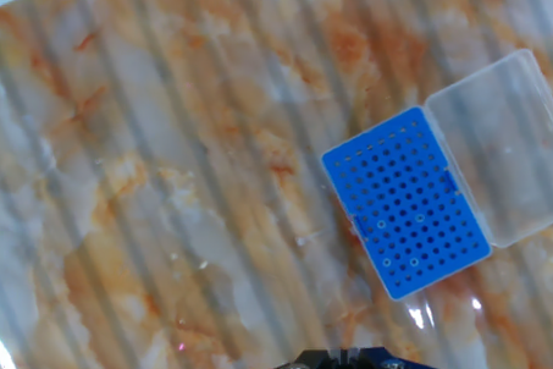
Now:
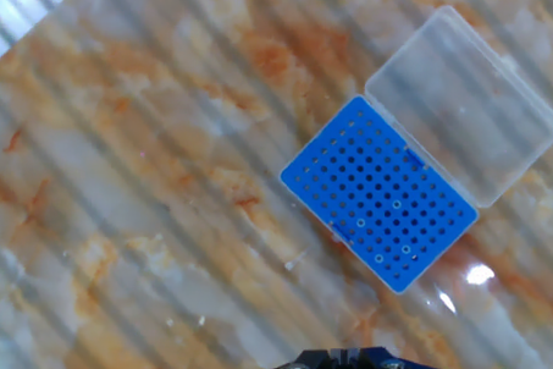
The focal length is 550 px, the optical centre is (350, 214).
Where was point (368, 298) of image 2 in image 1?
[362, 295]
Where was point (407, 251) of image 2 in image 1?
[414, 263]
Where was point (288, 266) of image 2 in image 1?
[299, 242]
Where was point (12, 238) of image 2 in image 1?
[54, 131]
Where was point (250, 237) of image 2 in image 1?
[274, 203]
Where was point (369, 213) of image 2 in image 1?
[391, 217]
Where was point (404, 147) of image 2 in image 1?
[444, 167]
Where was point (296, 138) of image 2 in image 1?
[346, 126]
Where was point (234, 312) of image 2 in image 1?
[237, 266]
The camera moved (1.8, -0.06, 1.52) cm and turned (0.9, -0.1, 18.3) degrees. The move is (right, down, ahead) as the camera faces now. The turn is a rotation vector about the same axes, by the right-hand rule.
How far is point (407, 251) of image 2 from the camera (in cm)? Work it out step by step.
Match in image 1: (414, 263)
Lens distortion: small
Corrected for the turn = (414, 263) rotated by (-0.9, 0.1, -18.3) degrees = (429, 249)
Parallax in x = 429 − 407 = 22 px
Pixels from centre = 429 − 350 = 79 px
Depth = (focal length × move right − pixels from centre × move ahead) ÷ parallax = (550 × 1.8 − 79 × 1.52) ÷ 22 = (990 − 120.08) ÷ 22 = 869.92 ÷ 22 = 39.5 cm
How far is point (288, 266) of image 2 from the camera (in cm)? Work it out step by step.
Match in image 1: (299, 242)
Lens distortion: small
Corrected for the turn = (299, 242) rotated by (-0.9, 0.1, -18.3) degrees = (313, 265)
Parallax in x = 313 − 288 = 25 px
Pixels from centre = 313 − 350 = -37 px
Depth = (focal length × move right − pixels from centre × move ahead) ÷ parallax = (550 × 1.8 − (-37) × 1.52) ÷ 25 = (990 − (-56.24)) ÷ 25 = 1046.24 ÷ 25 = 41.8 cm
